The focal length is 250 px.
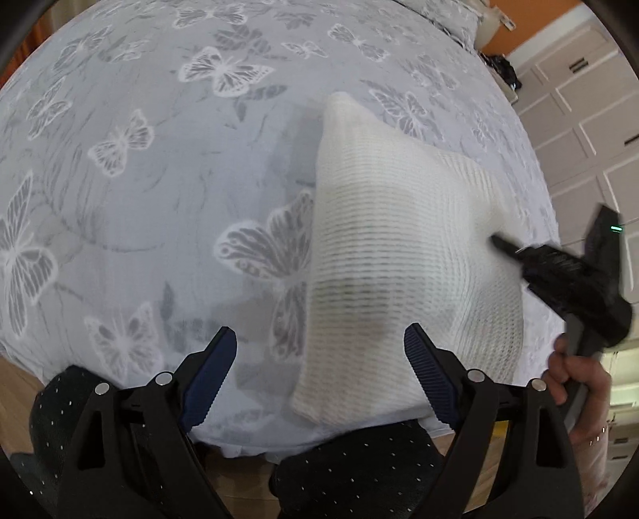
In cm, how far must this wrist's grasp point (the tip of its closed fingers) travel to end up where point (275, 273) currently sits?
6.7

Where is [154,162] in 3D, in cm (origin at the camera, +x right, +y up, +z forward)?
(-14.1, 8.4, 16.4)

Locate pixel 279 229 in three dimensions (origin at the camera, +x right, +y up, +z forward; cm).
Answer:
(-3.1, 2.4, 19.3)

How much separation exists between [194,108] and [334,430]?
1.067ft

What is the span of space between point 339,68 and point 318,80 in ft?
0.193

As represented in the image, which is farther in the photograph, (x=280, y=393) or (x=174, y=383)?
(x=280, y=393)

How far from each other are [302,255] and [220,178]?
3.68 inches

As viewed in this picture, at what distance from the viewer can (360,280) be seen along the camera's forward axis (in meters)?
0.142

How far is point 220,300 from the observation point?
6.51 inches

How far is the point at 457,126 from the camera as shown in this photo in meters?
0.358

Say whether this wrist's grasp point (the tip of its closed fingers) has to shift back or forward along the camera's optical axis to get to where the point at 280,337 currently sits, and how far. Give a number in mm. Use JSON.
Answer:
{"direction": "forward", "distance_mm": 44}

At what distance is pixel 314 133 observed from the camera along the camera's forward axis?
227mm

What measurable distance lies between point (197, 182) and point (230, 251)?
66 mm

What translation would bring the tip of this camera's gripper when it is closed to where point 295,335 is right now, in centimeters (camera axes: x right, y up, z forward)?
(-1.7, -2.3, 4.9)

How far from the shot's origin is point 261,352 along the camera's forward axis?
16.7 cm

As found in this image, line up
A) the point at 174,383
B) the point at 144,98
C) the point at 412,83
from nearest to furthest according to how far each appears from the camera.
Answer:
the point at 174,383
the point at 144,98
the point at 412,83

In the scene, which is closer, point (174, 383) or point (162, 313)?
point (174, 383)

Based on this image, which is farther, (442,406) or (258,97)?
(258,97)

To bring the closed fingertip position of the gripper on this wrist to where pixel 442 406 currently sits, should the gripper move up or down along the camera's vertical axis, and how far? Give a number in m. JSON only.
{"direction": "down", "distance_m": 0.017}

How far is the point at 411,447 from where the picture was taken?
0.154 meters

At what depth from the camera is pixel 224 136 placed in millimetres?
192

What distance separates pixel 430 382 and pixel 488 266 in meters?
0.165

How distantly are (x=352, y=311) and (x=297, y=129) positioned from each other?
0.184 metres

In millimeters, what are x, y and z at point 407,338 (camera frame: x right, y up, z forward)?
(44, -38, 111)

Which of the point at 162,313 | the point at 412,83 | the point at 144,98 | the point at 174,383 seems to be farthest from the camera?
the point at 412,83

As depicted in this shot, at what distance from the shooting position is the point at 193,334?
152 millimetres

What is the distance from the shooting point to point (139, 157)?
0.159 metres
